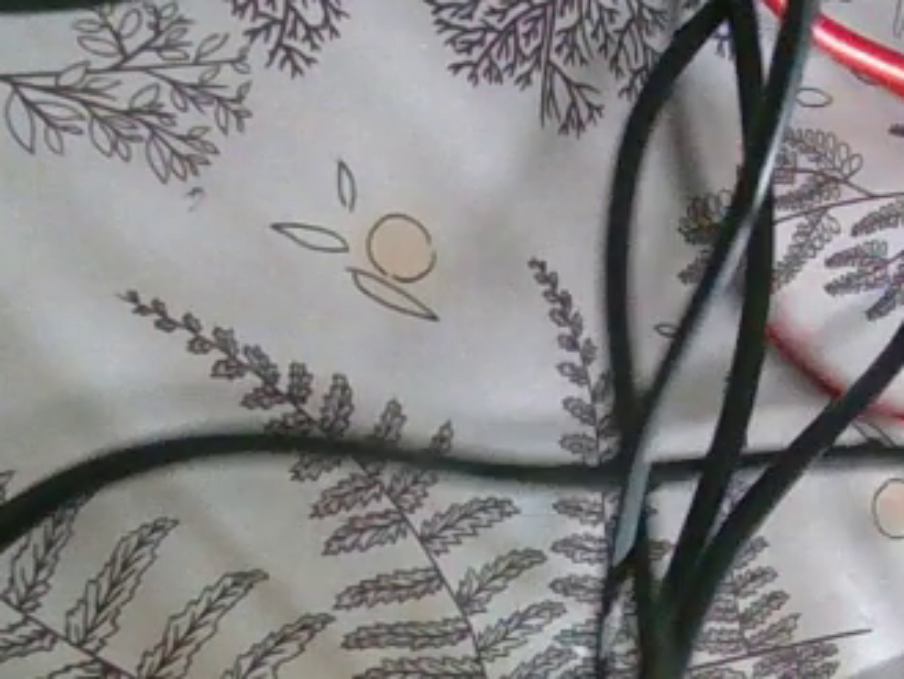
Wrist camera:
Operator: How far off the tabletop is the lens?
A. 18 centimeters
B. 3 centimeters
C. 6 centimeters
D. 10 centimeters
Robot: D.
